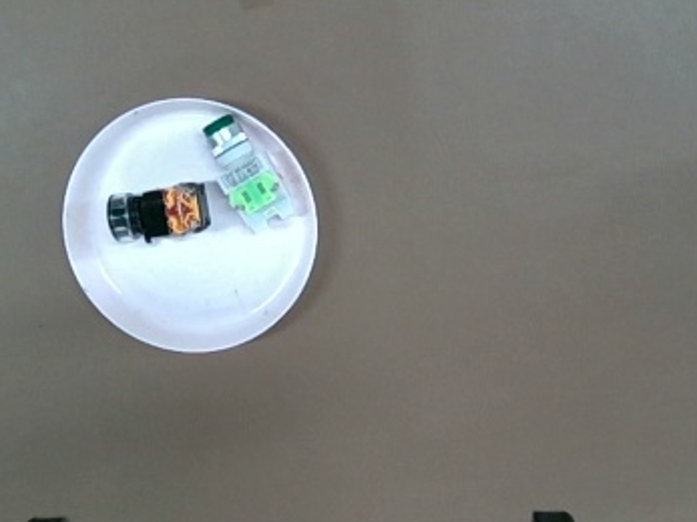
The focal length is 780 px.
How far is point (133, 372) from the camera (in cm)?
59.6
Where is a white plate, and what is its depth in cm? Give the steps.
Location: (209, 290)
Edge pixels: (63, 224), (316, 224)
Apparent size = 316 − 63 = 253 px
True size ≈ 18.5 cm
Distance = focal length × true size / apparent size = 780 × 18.5 / 253 = 57.0 cm
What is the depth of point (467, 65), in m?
0.552
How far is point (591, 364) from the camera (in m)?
0.581
